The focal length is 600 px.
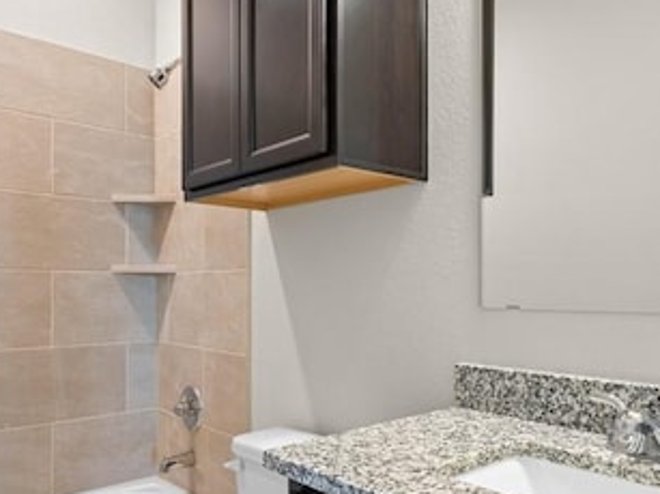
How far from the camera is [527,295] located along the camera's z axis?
131 centimetres

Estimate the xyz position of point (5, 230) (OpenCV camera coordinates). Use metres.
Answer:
(-1.21, -0.05, 2.20)

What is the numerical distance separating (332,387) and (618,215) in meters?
0.91

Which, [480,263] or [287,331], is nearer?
[480,263]

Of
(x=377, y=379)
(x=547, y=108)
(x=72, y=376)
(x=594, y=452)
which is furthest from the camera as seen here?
(x=72, y=376)

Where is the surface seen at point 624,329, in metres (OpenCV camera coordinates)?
(0.57, 0.17, 1.17)

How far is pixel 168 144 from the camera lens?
8.35ft

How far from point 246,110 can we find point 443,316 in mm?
718

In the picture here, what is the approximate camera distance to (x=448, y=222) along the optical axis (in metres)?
1.47

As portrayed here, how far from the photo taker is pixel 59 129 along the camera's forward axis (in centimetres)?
237

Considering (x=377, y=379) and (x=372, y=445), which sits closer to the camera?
(x=372, y=445)

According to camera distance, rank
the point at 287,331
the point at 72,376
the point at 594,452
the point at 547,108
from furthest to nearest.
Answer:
1. the point at 72,376
2. the point at 287,331
3. the point at 547,108
4. the point at 594,452

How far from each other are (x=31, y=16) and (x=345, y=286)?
1663 mm

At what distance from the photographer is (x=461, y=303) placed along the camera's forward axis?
1424 mm

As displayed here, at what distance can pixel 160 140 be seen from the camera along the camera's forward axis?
260 centimetres

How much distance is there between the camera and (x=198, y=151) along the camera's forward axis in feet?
5.63

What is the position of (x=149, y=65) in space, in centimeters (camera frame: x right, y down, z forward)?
(-79, -77, 267)

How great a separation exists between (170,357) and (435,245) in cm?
144

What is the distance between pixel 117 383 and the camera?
8.00 ft

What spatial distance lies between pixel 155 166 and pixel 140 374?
2.98 feet

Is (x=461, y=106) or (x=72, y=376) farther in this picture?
(x=72, y=376)

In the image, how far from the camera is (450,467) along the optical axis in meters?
0.93

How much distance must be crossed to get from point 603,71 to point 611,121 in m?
0.10
